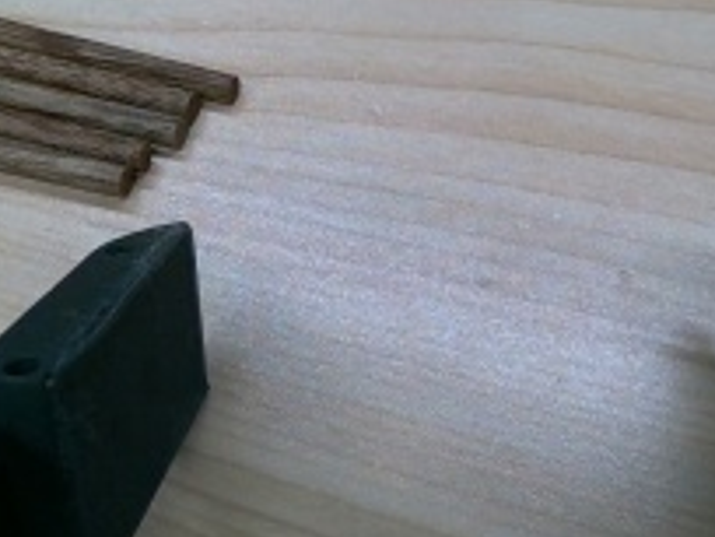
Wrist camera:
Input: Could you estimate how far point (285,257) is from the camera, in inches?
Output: around 4.4 inches
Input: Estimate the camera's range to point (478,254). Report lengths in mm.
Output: around 110 millimeters
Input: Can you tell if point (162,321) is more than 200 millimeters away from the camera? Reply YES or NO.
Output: NO
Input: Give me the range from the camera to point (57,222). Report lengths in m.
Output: around 0.117 meters
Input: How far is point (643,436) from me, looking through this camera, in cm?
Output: around 9.7 centimeters
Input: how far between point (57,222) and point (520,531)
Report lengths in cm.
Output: around 7.9 centimeters
